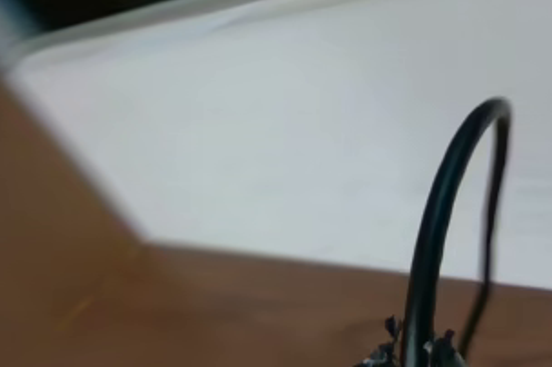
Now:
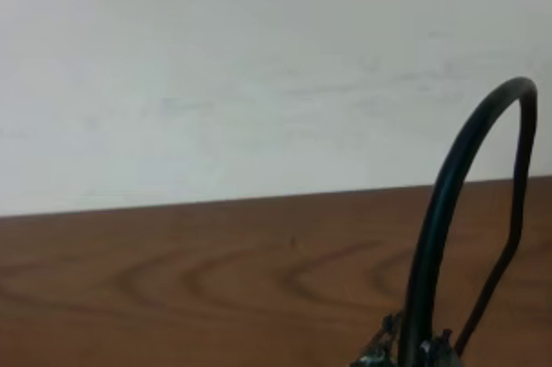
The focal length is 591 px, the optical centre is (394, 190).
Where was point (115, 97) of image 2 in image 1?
[375, 171]
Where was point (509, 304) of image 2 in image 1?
out of view
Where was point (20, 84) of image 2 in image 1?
[301, 149]
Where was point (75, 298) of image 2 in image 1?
[304, 341]
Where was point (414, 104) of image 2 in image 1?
out of view
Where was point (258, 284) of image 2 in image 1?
out of view
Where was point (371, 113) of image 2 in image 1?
out of view
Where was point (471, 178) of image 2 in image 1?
out of view
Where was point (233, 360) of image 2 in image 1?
out of view
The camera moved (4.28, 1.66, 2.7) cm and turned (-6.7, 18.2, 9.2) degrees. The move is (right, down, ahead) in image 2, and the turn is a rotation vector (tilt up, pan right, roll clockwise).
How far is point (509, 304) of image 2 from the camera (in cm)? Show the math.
Match in image 1: out of view, so can't triangulate
Estimated depth ≈ 49.9 cm
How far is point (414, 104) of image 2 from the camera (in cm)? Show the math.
Match in image 1: out of view, so can't triangulate
Estimated depth ≈ 52.4 cm
